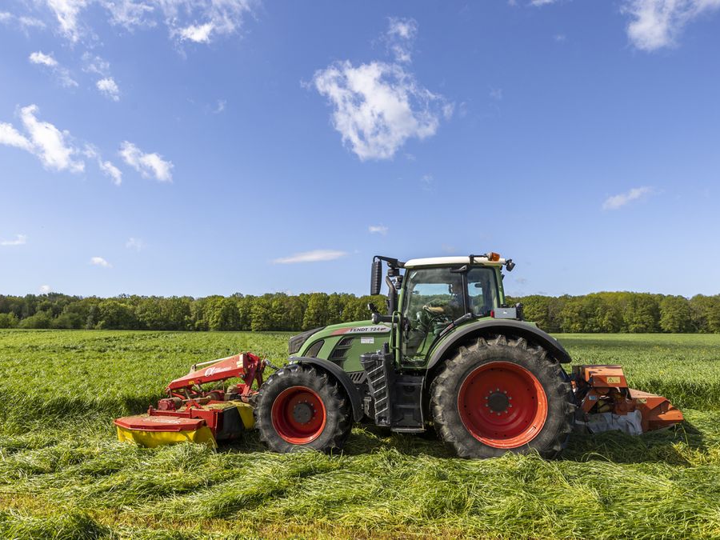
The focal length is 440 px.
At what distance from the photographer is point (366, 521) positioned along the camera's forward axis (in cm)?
347

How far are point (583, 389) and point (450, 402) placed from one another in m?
2.13

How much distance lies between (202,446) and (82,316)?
6567 centimetres

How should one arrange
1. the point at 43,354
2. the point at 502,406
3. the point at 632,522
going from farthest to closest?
the point at 43,354, the point at 502,406, the point at 632,522

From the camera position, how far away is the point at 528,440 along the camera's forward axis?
15.4ft

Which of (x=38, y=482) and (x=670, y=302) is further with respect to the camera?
(x=670, y=302)

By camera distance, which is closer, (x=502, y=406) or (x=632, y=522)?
(x=632, y=522)

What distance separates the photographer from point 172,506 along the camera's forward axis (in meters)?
3.73

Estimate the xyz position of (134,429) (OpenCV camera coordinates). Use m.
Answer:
(-2.78, 1.97, 5.31)

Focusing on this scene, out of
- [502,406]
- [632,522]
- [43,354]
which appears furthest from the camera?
[43,354]

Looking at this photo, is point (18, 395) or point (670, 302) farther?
point (670, 302)

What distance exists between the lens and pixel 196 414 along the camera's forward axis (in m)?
5.38

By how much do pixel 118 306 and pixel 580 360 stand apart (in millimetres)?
60640

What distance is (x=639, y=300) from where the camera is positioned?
6426 centimetres

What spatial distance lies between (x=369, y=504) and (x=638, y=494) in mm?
2217

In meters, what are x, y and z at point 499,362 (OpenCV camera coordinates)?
(1.50, 1.00, 4.75)

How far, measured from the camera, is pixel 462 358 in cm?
482

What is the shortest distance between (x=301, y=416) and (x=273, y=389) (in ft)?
1.57

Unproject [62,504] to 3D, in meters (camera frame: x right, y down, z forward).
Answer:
(-2.65, 2.10, 3.82)

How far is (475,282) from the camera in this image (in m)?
5.58

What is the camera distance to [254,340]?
90.6 ft

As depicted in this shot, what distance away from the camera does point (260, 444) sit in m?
5.68

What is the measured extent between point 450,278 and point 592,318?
6540 centimetres
